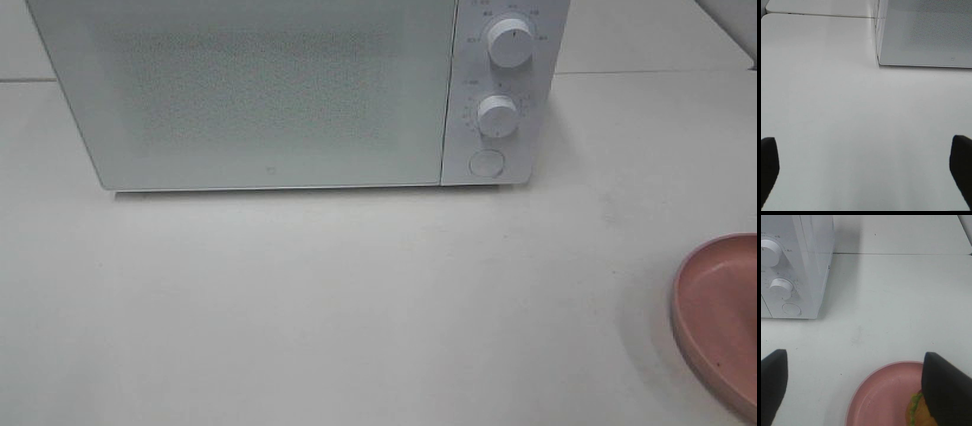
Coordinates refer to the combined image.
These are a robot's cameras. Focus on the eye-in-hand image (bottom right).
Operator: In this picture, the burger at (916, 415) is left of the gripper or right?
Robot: Right.
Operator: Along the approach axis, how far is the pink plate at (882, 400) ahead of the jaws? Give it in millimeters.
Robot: Something like 190 mm.
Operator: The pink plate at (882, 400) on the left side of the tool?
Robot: No
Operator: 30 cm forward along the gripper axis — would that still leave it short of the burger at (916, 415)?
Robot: No
